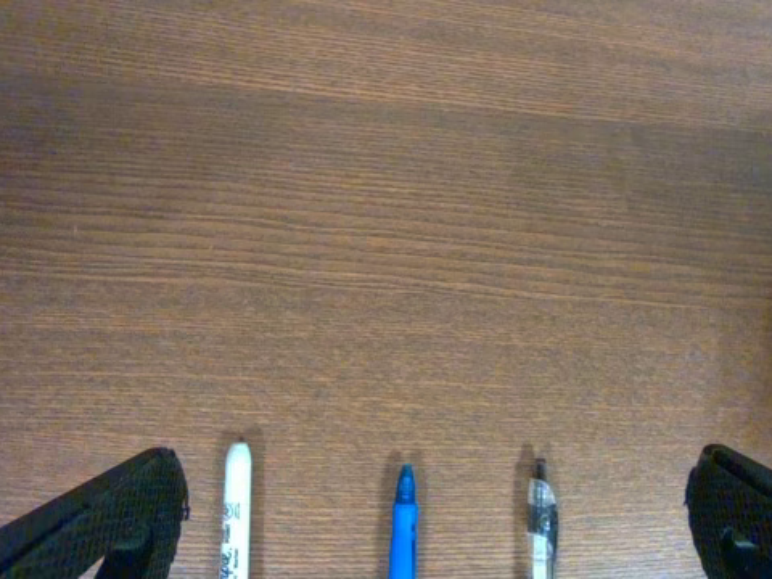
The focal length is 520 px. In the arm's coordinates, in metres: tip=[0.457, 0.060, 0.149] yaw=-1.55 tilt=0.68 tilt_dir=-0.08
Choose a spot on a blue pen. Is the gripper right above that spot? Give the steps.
Blue pen: at (406, 509)
Where the gripper would land: (413, 433)
Offset right in the picture ≈ -0.003 m
Offset up in the picture ≈ -0.032 m
Picture right, in the arm's axes = (cos(yaw), sin(yaw)) = (cos(-1.55), sin(-1.55)) = (0.021, -1.000)
Picture up, in the arm's axes = (-sin(yaw), cos(yaw)) = (1.000, 0.021)
Move = offset right × picture right + offset up × picture up = -0.003 × (0.021, -1.000) + (-0.032) × (1.000, 0.021) = (-0.032, 0.002) m
New position = tip + move = (0.457, 0.060) + (-0.032, 0.002) = (0.425, 0.062) m
Length of the move = √((-0.032)² + 0.002²) = 0.032 m
Lined up (within 0.02 m)? 0.032 ≥ 0.02, so no
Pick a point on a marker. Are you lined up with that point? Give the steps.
Marker: at (238, 537)
Where the gripper would land: (413, 433)
Offset right in the picture ≈ -0.075 m
Offset up in the picture ≈ -0.044 m
Picture right, in the arm's axes = (cos(yaw), sin(yaw)) = (cos(-1.55), sin(-1.55)) = (0.021, -1.000)
Picture up, in the arm's axes = (-sin(yaw), cos(yaw)) = (1.000, 0.021)
Move = offset right × picture right + offset up × picture up = -0.075 × (0.021, -1.000) + (-0.044) × (1.000, 0.021) = (-0.046, 0.074) m
New position = tip + move = (0.457, 0.060) + (-0.046, 0.074) = (0.411, 0.134) m
Length of the move = √((-0.046)² + 0.074²) = 0.087 m
Lined up (within 0.02 m)? 0.087 ≥ 0.02, so no
